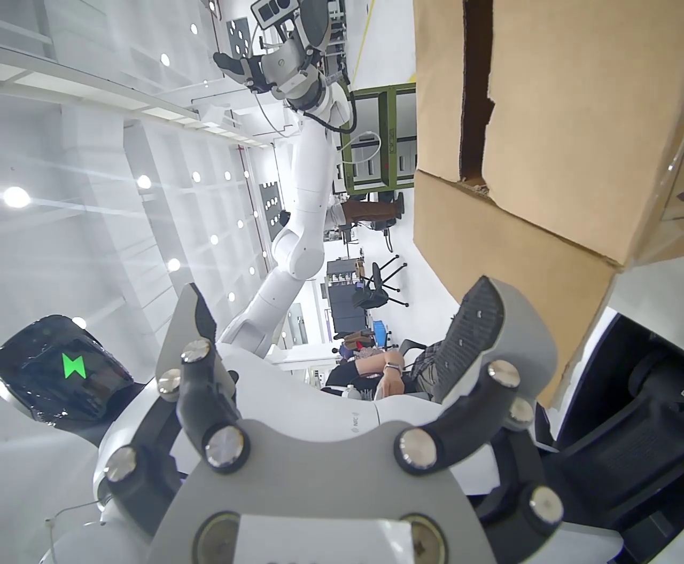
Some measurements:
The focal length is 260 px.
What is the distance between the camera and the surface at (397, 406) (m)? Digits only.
0.463
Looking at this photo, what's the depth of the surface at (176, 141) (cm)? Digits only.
452.3
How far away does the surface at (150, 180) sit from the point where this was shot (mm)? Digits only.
4154
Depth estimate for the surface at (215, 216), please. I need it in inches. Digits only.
214.0
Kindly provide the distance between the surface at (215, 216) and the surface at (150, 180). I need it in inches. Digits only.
55.9
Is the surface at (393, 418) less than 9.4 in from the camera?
No
